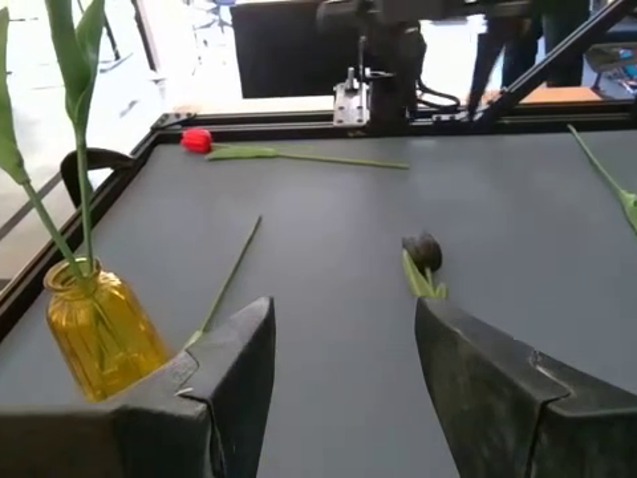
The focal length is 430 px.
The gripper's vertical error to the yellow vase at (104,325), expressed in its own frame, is 93 millimetres down.
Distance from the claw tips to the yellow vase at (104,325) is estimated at 228 millimetres.
